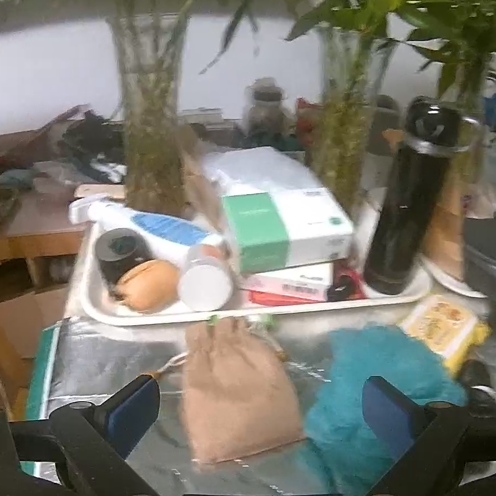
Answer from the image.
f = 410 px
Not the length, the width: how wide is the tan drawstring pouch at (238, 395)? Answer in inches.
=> roughly 4 inches
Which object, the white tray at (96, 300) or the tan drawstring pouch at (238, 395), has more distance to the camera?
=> the white tray
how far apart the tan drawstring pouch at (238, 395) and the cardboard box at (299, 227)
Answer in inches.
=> roughly 8 inches
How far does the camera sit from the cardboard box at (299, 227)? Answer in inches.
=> roughly 17 inches
